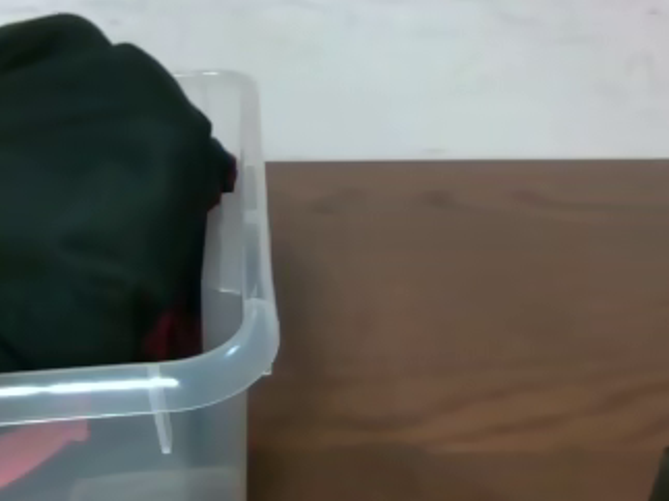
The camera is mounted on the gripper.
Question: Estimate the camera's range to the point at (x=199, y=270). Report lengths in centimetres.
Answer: 25.0

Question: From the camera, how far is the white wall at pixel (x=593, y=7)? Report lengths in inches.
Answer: 22.1

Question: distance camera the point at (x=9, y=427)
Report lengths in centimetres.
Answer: 17.8

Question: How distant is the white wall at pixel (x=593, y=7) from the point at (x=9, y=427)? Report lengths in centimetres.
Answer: 54.7

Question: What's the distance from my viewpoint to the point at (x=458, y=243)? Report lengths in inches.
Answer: 19.4

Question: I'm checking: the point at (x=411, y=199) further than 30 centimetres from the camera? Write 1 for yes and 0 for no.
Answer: 1

